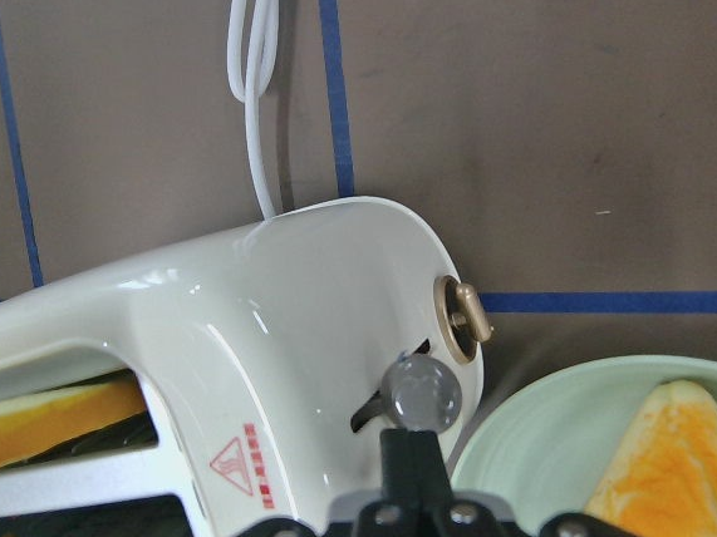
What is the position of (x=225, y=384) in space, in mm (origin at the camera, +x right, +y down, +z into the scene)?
(-36, 31, 159)

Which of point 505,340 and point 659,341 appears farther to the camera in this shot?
point 505,340

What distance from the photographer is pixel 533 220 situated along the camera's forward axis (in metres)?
0.277

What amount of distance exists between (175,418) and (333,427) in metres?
0.048

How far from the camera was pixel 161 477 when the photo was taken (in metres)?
0.183

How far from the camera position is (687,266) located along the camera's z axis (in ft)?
0.838

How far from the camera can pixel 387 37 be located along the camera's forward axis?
0.286 m

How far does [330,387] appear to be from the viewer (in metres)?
0.161

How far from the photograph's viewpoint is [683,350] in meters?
0.263

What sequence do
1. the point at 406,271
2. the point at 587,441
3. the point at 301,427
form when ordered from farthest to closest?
1. the point at 587,441
2. the point at 406,271
3. the point at 301,427

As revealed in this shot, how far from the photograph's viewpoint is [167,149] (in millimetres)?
351

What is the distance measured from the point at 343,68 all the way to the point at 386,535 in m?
0.244

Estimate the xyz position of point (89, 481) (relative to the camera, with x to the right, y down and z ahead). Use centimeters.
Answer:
(-8.9, 7.0, 19.5)

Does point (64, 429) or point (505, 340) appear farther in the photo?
point (505, 340)

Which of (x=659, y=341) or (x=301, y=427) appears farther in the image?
(x=659, y=341)

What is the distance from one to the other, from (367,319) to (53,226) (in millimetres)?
303

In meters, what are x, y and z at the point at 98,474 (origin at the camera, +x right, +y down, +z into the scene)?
(-0.085, 0.067, 0.193)

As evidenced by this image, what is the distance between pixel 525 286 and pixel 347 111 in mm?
127

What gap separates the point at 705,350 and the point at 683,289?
0.029m

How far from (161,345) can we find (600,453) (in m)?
0.219

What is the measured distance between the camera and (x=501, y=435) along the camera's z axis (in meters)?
0.287

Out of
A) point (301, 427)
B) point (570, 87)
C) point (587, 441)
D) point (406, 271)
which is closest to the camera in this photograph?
point (301, 427)

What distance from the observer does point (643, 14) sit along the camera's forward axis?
24.3 centimetres
